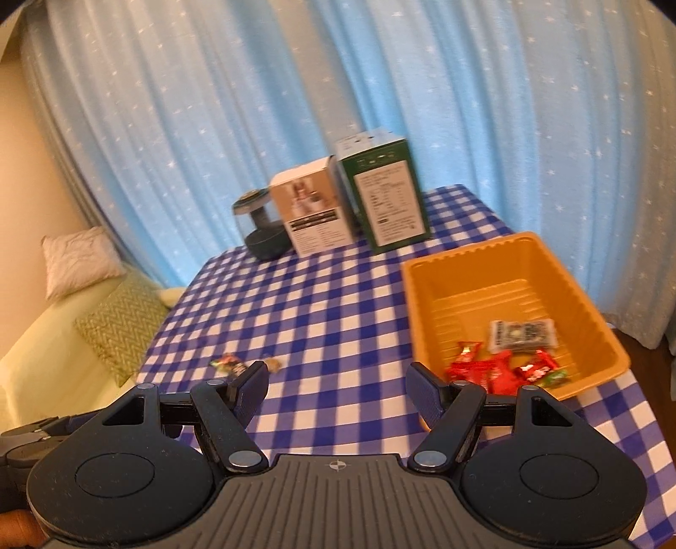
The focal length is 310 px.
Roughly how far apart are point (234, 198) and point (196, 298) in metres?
0.469

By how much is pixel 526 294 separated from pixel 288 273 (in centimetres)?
48.2

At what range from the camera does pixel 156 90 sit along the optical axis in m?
0.812

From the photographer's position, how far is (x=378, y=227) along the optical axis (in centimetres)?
59.0

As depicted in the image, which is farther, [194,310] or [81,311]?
[81,311]

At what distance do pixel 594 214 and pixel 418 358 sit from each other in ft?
2.758

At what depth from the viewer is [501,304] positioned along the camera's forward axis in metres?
0.409

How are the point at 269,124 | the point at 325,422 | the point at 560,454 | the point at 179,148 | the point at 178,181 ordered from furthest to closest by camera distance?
the point at 178,181 → the point at 179,148 → the point at 269,124 → the point at 325,422 → the point at 560,454

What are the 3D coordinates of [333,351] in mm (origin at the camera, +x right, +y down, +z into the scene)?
(-5, 87, 457)

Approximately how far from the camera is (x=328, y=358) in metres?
0.451

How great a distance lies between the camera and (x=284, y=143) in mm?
886

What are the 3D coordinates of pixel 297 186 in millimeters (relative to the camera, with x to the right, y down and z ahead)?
(-83, -221, 633)

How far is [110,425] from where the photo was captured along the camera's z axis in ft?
0.205

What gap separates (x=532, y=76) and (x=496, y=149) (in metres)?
0.250

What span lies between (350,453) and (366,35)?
913mm

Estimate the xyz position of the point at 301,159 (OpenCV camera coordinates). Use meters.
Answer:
(-0.113, -0.419, 0.934)

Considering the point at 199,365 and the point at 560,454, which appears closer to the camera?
the point at 560,454

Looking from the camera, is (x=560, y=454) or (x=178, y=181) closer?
(x=560, y=454)

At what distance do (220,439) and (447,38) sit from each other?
0.921 meters

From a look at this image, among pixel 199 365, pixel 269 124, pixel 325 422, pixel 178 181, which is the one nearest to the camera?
pixel 325 422

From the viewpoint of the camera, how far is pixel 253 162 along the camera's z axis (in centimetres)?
93.5

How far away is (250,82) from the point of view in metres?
0.747

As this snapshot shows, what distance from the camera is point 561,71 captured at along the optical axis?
0.486 meters
